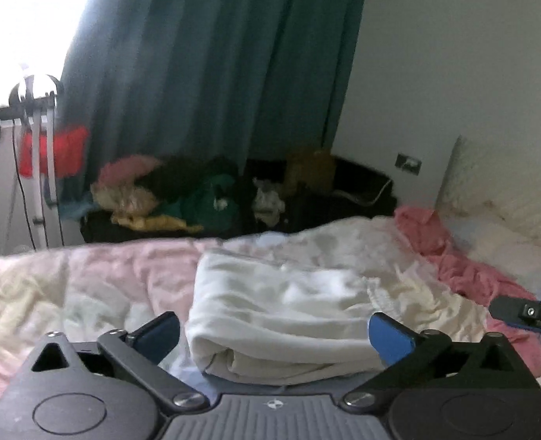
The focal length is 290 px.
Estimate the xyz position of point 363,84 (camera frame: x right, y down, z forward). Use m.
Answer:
(0.595, -0.891, 1.687)

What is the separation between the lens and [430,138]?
1364mm

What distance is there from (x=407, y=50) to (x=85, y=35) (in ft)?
5.756

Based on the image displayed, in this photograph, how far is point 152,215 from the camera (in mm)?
1138

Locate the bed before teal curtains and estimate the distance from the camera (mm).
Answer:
(210, 69), 1388 mm

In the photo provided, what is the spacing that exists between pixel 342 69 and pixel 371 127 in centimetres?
47.9

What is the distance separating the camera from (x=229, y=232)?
1217 mm

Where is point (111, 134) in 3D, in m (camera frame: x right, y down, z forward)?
(-0.794, -0.442, 1.266)

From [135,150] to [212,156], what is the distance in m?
0.426

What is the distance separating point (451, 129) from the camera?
125.6cm

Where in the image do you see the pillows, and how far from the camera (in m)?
(491,238), 0.975 m

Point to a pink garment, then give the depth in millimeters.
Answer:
(453, 261), 835 millimeters

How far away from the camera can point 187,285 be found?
53.6cm

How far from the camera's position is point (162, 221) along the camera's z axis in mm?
1104

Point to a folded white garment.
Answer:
(284,316)

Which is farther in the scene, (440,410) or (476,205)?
(476,205)

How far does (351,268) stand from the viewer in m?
0.695

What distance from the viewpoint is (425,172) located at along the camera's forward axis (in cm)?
141.0

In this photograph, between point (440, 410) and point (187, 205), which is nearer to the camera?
point (440, 410)

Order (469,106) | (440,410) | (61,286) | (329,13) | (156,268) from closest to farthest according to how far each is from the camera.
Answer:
(440,410) → (61,286) → (156,268) → (469,106) → (329,13)

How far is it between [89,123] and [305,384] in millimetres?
1439
